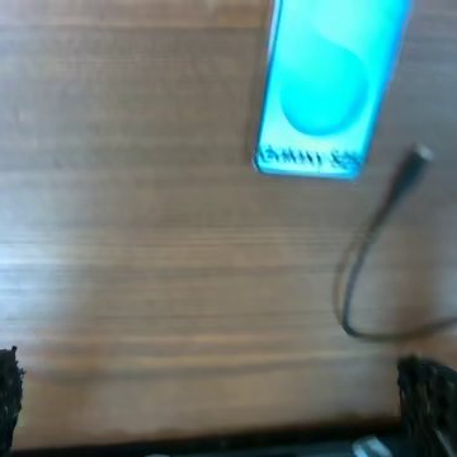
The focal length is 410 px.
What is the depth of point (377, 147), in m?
0.259
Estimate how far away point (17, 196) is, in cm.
25.2
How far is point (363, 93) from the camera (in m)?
0.221
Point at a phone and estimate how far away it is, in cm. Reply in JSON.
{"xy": [335, 37], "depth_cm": 20.8}
